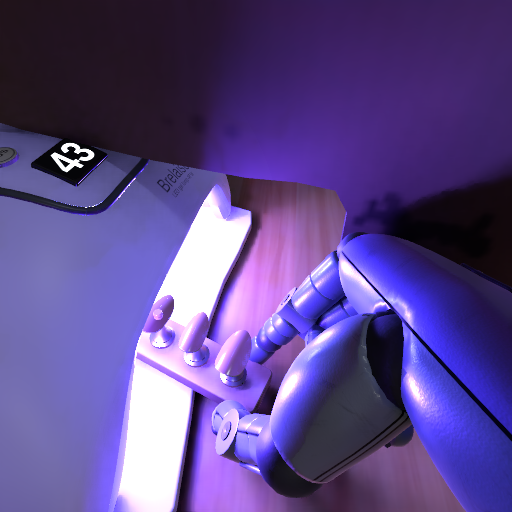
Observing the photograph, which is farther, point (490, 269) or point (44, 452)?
point (490, 269)

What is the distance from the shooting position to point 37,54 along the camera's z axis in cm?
12.0

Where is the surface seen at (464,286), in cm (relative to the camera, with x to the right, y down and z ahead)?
(4.5, 0.7, 7.3)

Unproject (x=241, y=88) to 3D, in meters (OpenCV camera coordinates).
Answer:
(-0.005, -0.058, 0.115)

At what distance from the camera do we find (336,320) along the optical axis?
0.150 m

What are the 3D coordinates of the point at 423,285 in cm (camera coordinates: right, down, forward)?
(3.9, 0.7, 7.9)

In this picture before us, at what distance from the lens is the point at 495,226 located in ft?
0.436

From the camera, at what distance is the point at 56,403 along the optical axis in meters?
0.105

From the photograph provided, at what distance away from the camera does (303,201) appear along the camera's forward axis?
12.36 inches

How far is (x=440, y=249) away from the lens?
5.70 inches

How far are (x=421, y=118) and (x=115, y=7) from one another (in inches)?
4.12

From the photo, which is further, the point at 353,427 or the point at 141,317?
the point at 141,317

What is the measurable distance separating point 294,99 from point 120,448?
0.142m

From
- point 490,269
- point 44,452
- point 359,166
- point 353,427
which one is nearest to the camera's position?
point 353,427

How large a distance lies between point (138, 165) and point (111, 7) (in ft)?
0.201

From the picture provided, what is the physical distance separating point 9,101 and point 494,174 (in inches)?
7.38

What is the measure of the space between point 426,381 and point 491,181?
9.3 cm

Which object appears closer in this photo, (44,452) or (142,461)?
(44,452)

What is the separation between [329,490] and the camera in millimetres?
148

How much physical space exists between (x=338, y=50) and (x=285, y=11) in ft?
0.063

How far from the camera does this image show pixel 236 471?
5.99 inches

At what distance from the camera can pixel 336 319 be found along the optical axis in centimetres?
15.0

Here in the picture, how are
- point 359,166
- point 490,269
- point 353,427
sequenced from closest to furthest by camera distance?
point 353,427, point 359,166, point 490,269
